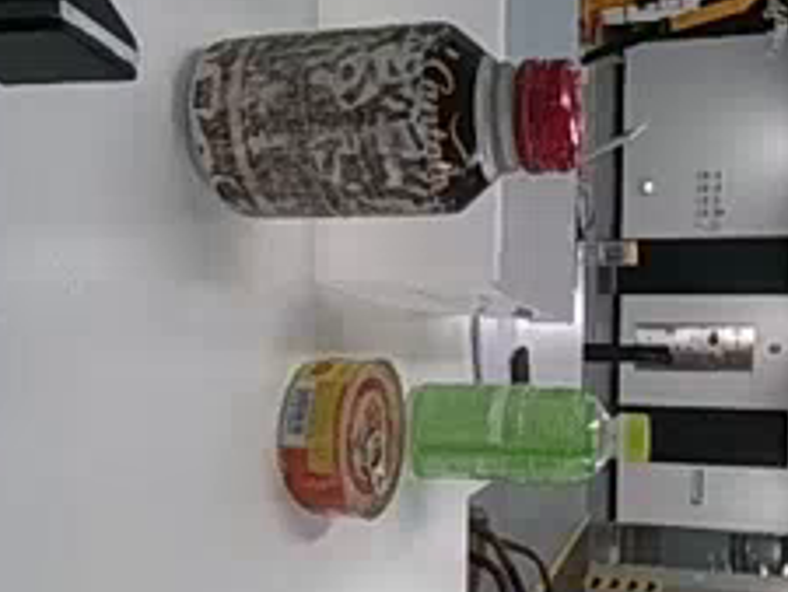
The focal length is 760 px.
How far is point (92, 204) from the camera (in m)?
0.224
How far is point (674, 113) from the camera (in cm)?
633.1
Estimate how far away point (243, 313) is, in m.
0.302
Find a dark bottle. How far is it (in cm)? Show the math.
Position in the image: (355, 120)
Opposite edges: (190, 120), (579, 120)
Size in the image = 579 − 190 = 389 px
Physical size ≈ 13.3 cm
Depth = focal length × physical size / size in the image = 760 × 13.3 / 389 = 26.0 cm
